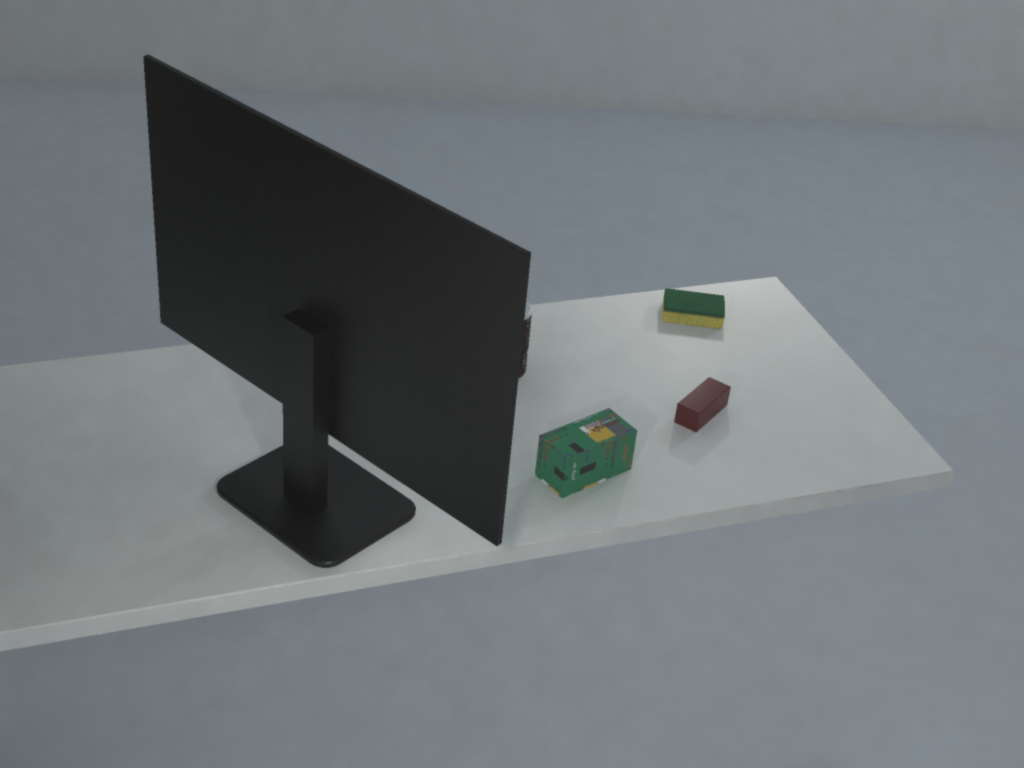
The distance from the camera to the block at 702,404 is 2.1 m.
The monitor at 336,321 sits 1.7 m from the camera.
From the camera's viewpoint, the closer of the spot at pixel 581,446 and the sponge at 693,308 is the spot at pixel 581,446.
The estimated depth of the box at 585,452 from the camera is 1.9 m.
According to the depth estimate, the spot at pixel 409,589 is 2.8 m from the camera.
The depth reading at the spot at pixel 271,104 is 4.5 m.
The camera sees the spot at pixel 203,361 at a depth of 2.1 m.
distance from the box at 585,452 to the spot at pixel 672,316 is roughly 0.5 m
